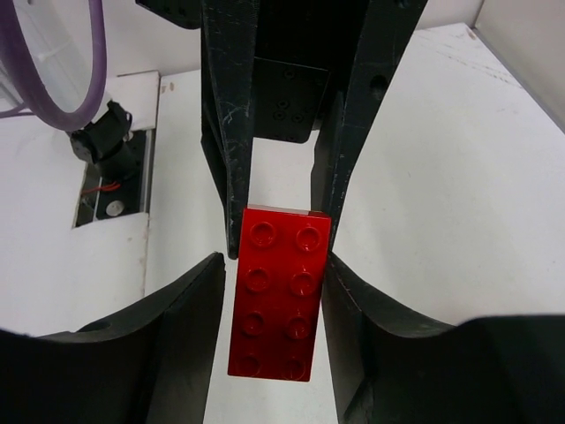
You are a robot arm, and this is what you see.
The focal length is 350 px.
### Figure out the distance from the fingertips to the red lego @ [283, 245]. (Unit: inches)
~1.0 in

